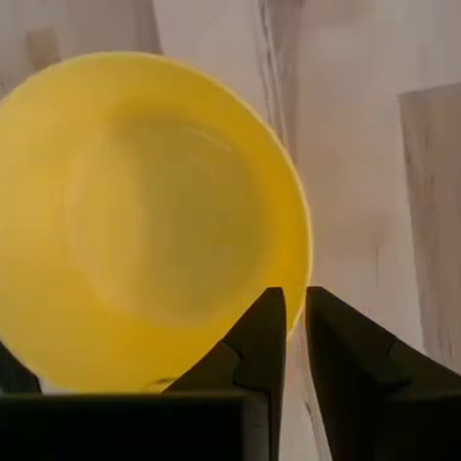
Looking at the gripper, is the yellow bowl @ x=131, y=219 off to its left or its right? left
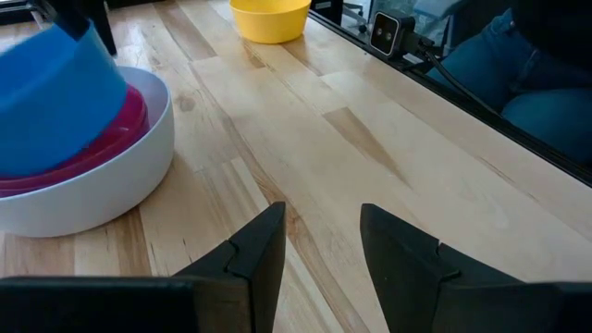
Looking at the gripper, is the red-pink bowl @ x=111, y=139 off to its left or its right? left
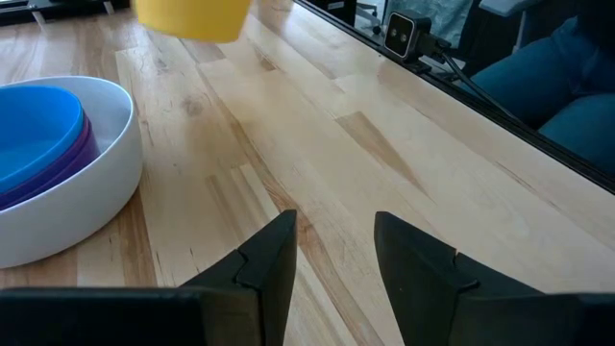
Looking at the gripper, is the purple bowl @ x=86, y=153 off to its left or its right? left
